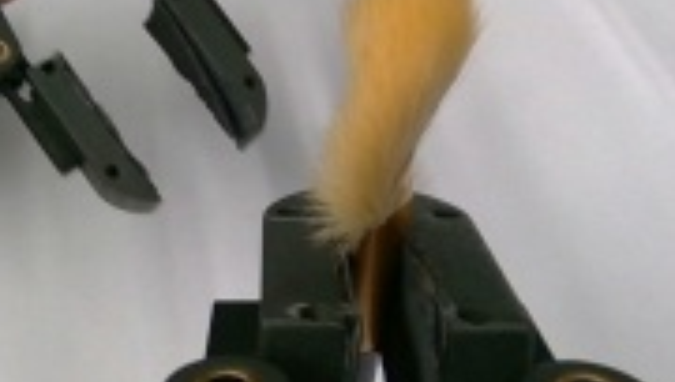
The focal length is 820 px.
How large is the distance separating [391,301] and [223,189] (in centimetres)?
20.9

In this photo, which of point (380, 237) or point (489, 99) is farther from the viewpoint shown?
point (489, 99)

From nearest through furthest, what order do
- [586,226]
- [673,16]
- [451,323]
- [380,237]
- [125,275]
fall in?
1. [451,323]
2. [380,237]
3. [586,226]
4. [125,275]
5. [673,16]

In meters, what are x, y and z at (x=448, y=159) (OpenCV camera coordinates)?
(0.038, -0.011, 0.287)

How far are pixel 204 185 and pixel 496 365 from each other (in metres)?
0.236

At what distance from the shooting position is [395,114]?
0.088 m

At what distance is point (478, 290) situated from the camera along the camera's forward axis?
0.269 ft

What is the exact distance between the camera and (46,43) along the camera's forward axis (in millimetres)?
365

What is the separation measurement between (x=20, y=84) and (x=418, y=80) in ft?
0.405

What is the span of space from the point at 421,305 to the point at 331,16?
0.881 ft

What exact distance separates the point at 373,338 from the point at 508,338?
0.024 meters

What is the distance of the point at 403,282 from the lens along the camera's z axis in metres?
0.092

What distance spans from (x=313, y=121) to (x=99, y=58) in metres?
0.109

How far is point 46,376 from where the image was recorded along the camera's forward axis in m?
0.267

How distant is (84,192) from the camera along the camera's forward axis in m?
0.310

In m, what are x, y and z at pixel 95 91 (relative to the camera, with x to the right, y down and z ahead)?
(-0.103, -0.042, 0.340)

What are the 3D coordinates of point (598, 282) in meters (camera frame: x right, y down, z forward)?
(0.077, 0.028, 0.250)

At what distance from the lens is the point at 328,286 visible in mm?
83

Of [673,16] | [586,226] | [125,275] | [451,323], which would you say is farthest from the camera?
[673,16]

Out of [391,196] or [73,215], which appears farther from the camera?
[73,215]

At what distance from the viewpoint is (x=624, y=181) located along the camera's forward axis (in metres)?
0.269

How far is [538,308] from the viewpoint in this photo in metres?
0.249
